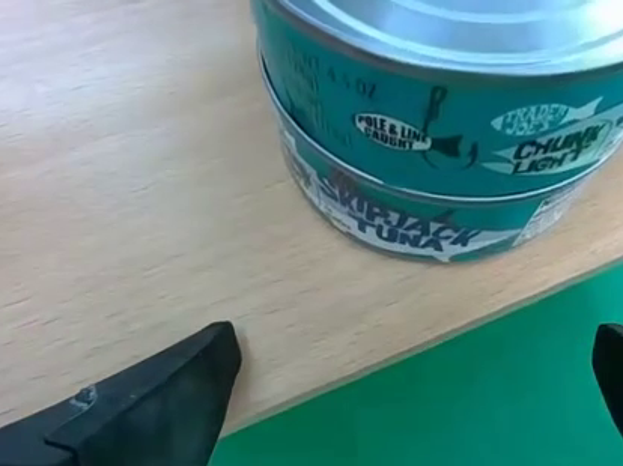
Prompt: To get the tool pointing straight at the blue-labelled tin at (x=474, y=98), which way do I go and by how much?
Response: Slide 0.2 centimeters to the right and 5.4 centimeters up.

